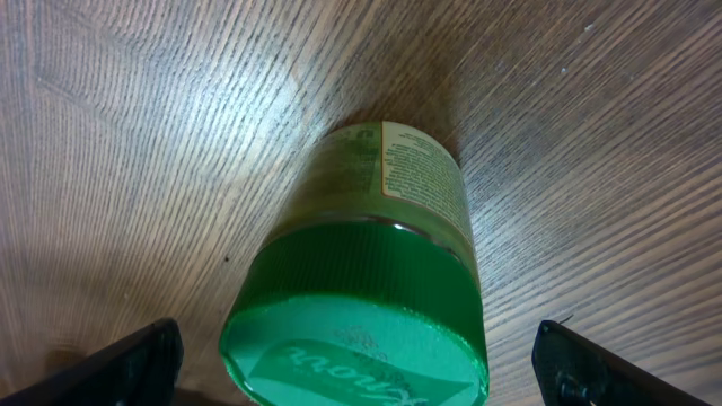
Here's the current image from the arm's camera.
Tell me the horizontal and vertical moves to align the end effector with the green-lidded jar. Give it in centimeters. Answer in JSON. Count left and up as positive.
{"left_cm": 0.0, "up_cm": 1.6}

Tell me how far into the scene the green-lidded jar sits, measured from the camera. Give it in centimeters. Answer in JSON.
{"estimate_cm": 7.5}

